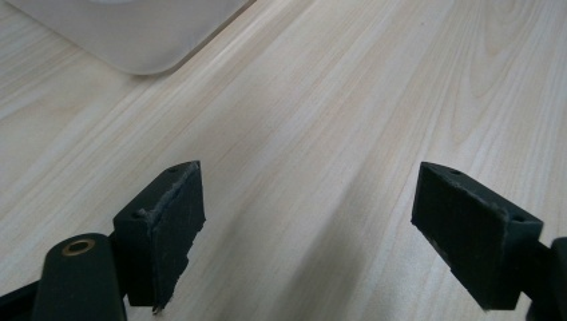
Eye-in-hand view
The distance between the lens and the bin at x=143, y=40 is 12.8cm.
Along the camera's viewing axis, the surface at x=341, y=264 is 12.2cm out.
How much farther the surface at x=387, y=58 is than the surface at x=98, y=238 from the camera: 11.7cm.
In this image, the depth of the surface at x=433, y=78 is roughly 17.4cm.
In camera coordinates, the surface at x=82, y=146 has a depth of 13.5cm.
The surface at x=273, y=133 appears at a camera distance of 14.7cm.
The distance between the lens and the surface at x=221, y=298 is 11.2cm.
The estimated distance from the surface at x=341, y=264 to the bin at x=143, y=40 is 13.0cm.
